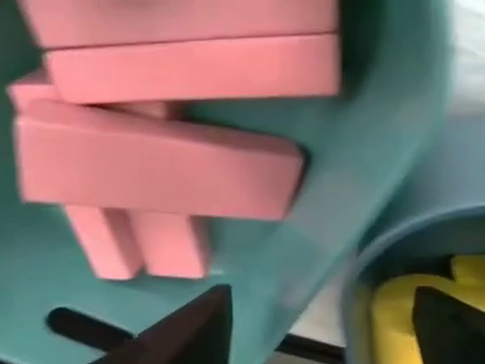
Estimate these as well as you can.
Of the two upright gridlines in a rule-of-thirds overlay, which one, left or right, is more distant from the teal tray at (0, 270)? -> Right
To tow the teal tray at (0, 270) closer to the centre of the photo, which side of it should the rope be tied to, left or right? -> Right
